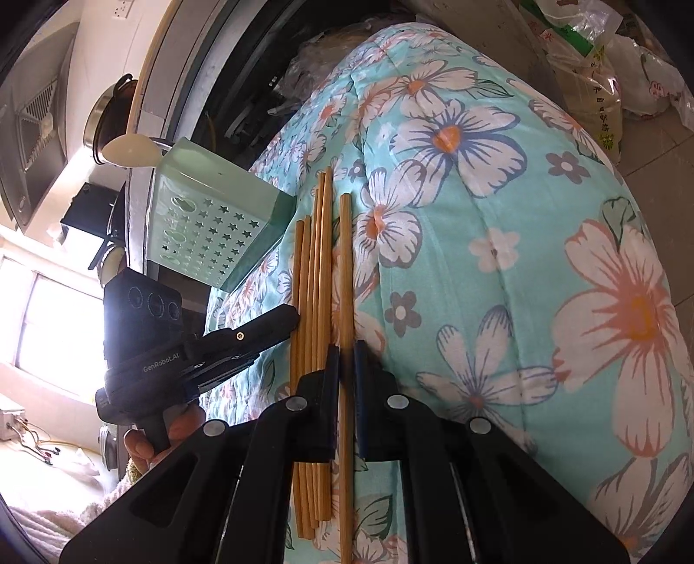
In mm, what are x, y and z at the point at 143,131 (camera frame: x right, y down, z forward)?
(-351, -273, 307)

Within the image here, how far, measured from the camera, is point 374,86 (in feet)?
0.536

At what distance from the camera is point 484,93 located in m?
0.093

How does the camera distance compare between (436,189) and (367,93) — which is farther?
(367,93)

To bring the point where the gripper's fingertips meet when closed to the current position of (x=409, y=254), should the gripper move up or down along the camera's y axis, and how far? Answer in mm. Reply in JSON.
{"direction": "up", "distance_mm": 49}

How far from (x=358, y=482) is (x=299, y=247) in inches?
6.19

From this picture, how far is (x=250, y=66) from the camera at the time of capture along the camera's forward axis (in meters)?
0.613

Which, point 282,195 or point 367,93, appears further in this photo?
point 282,195

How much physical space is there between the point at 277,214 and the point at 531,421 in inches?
9.46

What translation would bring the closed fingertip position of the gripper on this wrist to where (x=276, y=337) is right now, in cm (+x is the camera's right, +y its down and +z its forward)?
(-4.4, -0.4, 3.5)

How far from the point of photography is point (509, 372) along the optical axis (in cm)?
6.0

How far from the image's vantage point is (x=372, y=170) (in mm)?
139

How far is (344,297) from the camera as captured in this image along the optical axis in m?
0.130

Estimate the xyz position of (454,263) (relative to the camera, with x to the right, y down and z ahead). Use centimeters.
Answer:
(3.7, -0.8, 8.4)

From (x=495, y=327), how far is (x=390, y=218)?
0.070m

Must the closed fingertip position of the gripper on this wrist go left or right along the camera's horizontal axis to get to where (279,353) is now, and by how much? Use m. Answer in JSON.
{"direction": "left", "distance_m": 0.048}

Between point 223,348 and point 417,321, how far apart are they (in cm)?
11.4

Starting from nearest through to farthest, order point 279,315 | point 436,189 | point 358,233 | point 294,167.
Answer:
1. point 436,189
2. point 358,233
3. point 279,315
4. point 294,167

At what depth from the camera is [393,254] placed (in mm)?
110

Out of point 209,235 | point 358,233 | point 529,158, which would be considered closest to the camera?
point 529,158

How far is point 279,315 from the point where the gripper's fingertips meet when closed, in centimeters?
5.9

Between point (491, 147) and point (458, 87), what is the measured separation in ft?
0.179

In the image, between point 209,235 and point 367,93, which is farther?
point 209,235

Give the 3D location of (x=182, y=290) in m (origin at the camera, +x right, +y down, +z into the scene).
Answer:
(-0.752, 0.019, 1.080)

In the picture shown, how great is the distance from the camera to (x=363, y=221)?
138mm

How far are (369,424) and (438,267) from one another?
0.186 ft

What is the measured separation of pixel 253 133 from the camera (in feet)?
2.442
